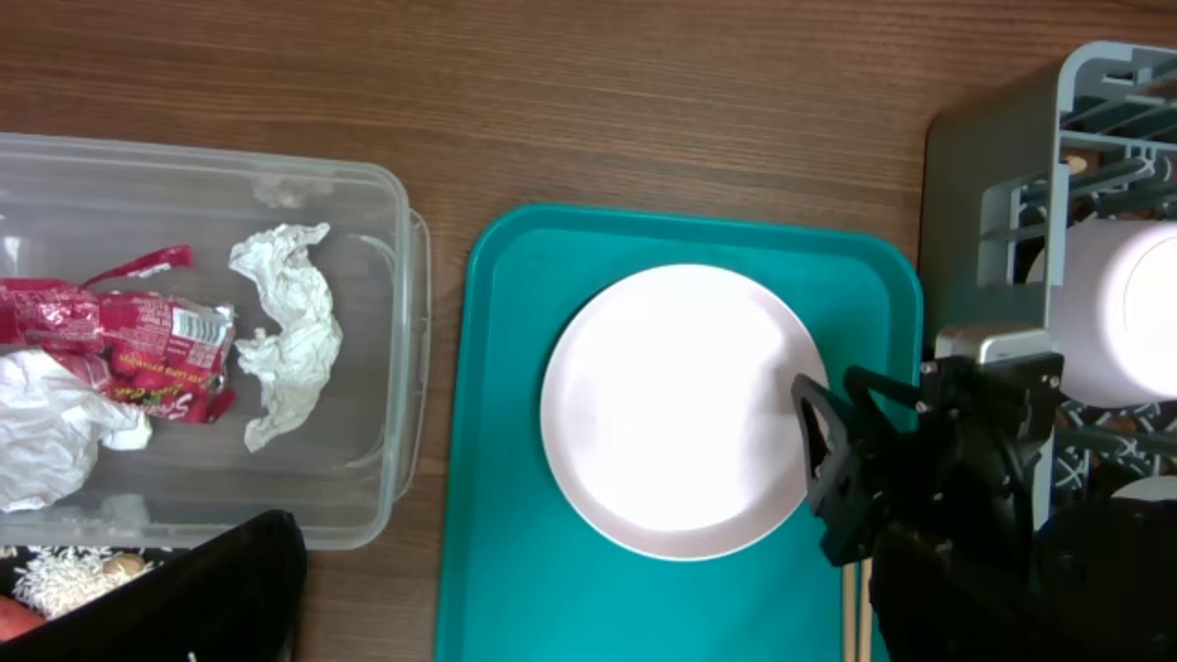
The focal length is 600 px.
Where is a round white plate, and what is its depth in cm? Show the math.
Pixel: (685, 350)
Endpoints: (652, 556), (705, 267)
Apparent size = √((705 − 652)² + (556 − 267)²) = 294 px
Real size ≈ 18.6 cm
Depth = focal length × real size / apparent size = 600 × 18.6 / 294 = 38.0 cm
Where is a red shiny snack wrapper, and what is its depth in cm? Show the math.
Pixel: (157, 339)
Endpoints: (106, 395), (124, 293)
Apparent size = √((124 − 106)² + (395 − 293)²) = 104 px
Real size ≈ 6.0 cm
Depth = focal length × real size / apparent size = 600 × 6.0 / 104 = 34.6 cm
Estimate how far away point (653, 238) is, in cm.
39.9
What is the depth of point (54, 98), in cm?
37.6
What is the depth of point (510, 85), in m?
0.399
